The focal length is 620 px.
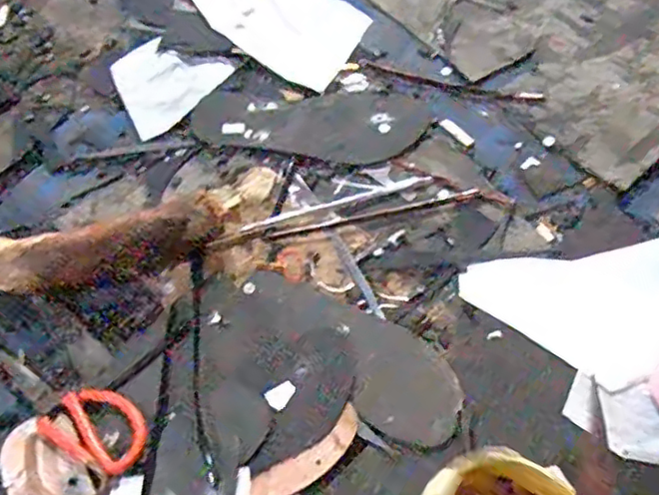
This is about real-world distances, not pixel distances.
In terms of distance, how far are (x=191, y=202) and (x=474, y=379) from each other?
0.319 m

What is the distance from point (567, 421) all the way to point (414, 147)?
0.316 metres

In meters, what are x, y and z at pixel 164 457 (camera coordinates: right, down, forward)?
(-0.135, 0.171, 0.505)

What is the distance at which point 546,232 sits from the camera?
617 mm

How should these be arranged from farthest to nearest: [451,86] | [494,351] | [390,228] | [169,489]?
1. [451,86]
2. [390,228]
3. [494,351]
4. [169,489]

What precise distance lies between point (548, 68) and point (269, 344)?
1.446ft

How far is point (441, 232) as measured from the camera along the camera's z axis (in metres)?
0.623

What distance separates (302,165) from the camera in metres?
0.663

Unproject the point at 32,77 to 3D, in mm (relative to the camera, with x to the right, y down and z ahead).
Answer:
(-347, -199, 725)

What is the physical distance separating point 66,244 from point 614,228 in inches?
20.75

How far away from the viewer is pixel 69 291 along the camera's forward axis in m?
0.576

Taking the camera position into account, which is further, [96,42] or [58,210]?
[96,42]

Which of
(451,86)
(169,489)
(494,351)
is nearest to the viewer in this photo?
(169,489)

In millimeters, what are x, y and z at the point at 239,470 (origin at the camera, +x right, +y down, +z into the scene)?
(-74, 182, 505)

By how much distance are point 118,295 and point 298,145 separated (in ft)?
0.801

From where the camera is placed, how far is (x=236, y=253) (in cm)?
61.0

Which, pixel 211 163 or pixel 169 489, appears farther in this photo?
pixel 211 163

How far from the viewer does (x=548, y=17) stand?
2.412 ft

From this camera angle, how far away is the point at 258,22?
747 millimetres

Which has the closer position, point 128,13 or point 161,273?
point 161,273

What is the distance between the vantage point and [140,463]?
50.5 cm

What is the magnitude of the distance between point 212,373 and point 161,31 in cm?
41.9

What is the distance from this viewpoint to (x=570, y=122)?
2.185 ft
